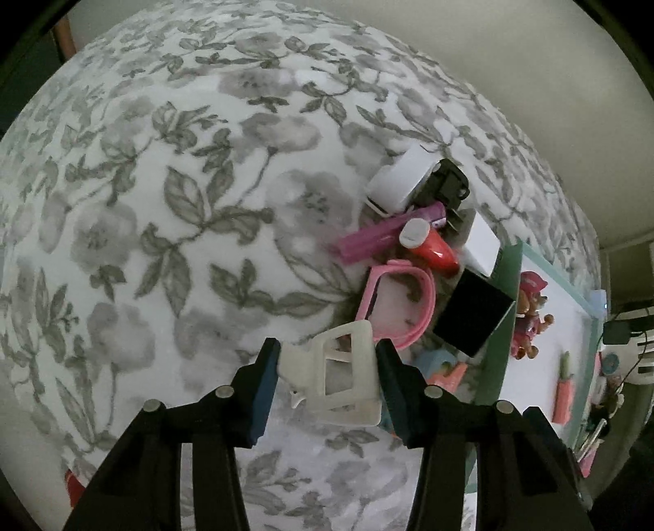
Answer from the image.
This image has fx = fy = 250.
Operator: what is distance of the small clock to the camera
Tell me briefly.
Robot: I don't see a small clock.
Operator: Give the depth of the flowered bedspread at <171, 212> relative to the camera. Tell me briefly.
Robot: The depth is 14.2 cm.
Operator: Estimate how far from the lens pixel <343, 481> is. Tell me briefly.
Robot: Around 13.6 cm.
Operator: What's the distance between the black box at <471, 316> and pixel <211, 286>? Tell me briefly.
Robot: About 16.3 cm.
